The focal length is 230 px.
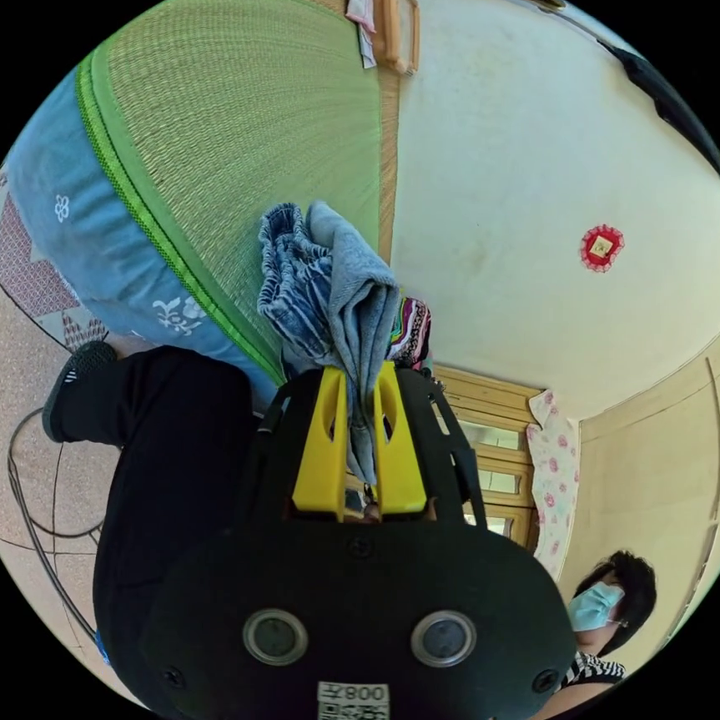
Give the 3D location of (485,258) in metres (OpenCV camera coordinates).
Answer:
(0.770, -0.632, 1.253)

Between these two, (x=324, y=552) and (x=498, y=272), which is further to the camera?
(x=498, y=272)

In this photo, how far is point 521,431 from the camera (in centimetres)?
194.8

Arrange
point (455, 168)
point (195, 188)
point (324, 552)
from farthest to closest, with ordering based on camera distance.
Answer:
1. point (455, 168)
2. point (195, 188)
3. point (324, 552)

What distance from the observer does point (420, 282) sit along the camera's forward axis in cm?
160.1

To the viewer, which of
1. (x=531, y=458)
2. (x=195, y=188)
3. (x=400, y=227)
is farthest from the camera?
(x=531, y=458)

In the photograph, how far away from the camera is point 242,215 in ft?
1.096

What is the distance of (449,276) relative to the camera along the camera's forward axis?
1.470m

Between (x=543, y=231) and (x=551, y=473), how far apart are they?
207.2 cm

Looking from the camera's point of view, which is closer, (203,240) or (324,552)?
(324,552)

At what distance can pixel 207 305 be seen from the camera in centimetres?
32.6

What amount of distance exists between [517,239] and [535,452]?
6.187 ft

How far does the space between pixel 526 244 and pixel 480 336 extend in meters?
0.906

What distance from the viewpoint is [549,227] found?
36.27 inches

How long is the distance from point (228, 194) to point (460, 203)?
3.948 feet

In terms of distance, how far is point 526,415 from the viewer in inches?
79.08

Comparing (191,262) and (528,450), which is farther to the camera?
(528,450)

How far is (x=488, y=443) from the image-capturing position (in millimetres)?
1985

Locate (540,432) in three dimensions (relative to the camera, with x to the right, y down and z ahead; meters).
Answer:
(1.781, 0.696, 1.845)

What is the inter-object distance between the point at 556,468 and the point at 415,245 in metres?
2.344

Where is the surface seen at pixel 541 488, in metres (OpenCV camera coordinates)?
(1.685, 1.170, 1.585)

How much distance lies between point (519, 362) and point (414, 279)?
1295 mm

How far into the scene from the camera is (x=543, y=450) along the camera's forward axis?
5.745 ft
